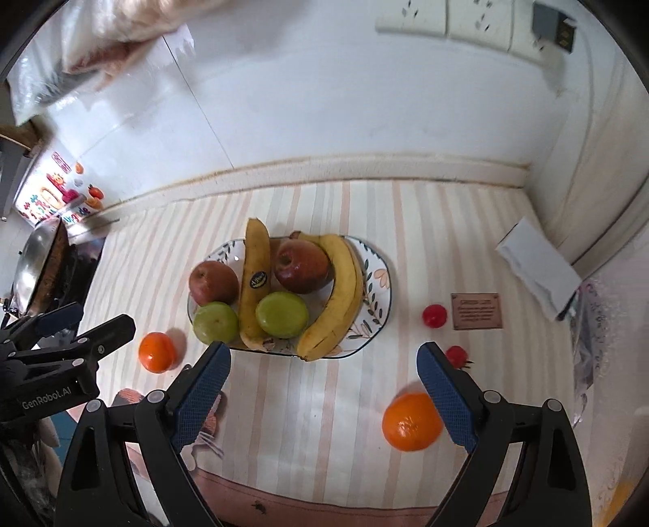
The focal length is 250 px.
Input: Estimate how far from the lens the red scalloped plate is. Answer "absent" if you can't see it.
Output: absent
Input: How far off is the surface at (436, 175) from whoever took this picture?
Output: About 372 mm.
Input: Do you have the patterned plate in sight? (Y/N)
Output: Y.
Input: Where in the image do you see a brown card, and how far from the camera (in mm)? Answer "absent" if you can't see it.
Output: (476, 311), 276 mm
